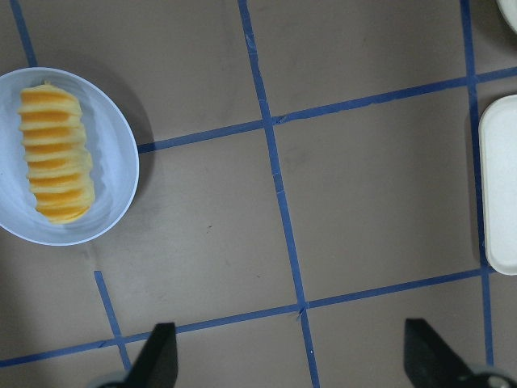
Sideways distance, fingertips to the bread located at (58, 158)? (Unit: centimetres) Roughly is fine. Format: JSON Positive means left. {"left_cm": 23}
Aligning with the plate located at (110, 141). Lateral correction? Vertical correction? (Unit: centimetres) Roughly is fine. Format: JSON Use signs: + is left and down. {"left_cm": 19, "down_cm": -9}
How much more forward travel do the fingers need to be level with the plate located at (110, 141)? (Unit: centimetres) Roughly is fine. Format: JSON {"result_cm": 29}
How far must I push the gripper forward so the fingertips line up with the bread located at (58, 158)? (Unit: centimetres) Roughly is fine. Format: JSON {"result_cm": 25}
